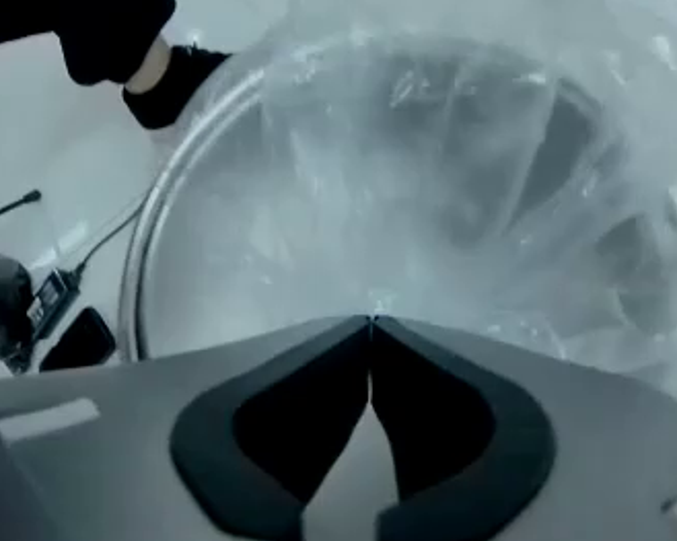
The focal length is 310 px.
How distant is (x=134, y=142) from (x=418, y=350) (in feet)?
1.831

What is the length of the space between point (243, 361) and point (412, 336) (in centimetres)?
5.0

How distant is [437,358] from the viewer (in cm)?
8.4

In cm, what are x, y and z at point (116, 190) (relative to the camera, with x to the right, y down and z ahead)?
(-36.3, -10.5, 44.5)

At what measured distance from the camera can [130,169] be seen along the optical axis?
446mm

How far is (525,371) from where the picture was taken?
0.072 meters

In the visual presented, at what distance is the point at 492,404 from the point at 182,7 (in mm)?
825

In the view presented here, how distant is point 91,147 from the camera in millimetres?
455

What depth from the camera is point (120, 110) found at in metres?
0.454

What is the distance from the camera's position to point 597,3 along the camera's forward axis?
0.399 meters

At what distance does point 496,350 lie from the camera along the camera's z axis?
3.31 inches

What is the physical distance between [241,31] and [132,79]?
0.271 metres

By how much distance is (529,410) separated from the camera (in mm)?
58

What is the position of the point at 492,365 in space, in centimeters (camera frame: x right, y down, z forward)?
(3.8, 2.6, 7.7)

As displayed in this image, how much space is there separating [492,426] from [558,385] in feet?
0.069

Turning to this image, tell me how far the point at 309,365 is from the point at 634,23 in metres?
0.987

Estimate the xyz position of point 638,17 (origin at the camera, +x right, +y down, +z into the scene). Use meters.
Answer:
(0.776, -0.576, 0.390)

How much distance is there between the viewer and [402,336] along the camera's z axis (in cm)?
10.0
